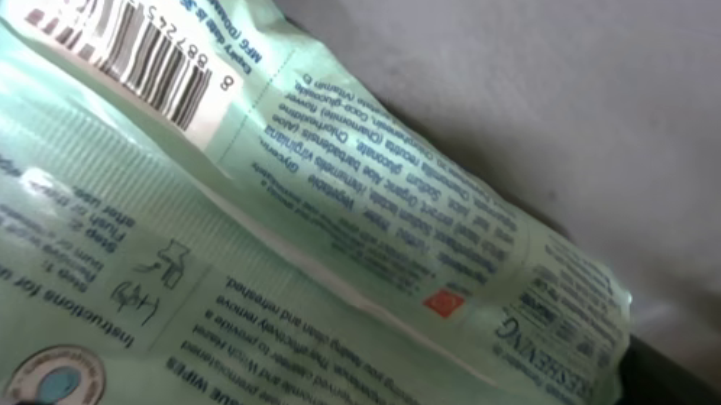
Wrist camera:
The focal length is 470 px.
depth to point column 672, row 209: 4.3 inches.
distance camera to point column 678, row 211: 4.3 inches.
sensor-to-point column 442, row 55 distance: 3.5 inches.
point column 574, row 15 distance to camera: 3.5 inches.
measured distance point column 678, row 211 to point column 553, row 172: 1.4 inches.
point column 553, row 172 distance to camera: 4.0 inches.
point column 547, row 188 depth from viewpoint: 4.1 inches.
